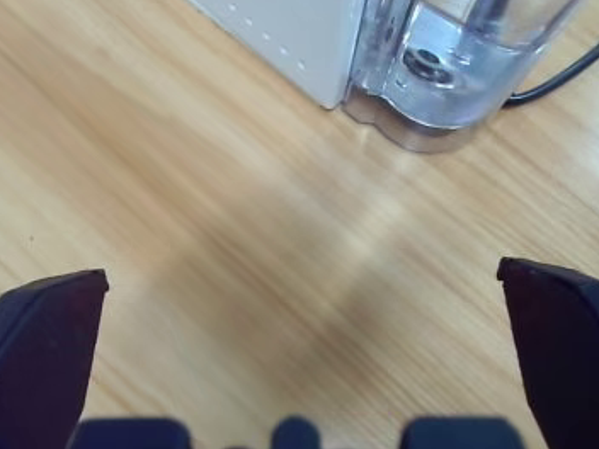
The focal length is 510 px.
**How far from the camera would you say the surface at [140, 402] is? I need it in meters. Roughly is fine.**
0.22 m.

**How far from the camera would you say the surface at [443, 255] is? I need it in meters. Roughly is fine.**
0.26 m.

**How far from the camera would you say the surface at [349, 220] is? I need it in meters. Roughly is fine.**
0.26 m.

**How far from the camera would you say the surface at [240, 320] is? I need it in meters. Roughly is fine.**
0.24 m.

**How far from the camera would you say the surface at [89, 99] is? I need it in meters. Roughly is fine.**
0.28 m.

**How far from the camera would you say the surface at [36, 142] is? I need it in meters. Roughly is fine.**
0.27 m.

